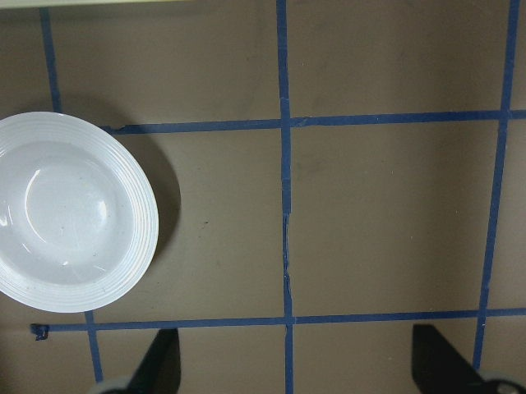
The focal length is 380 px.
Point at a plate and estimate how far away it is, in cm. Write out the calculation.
Position in the image: (70, 209)
Edge pixels: (79, 119), (79, 311)
Size in the image = 311 - 119 = 192 px
Actual size: about 21.5 cm
Distance = focal length * actual size / size in the image = 380 * 21.5 / 192 = 42.6 cm
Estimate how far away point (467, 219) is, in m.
0.44
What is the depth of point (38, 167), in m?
0.41
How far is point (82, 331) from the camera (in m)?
0.47
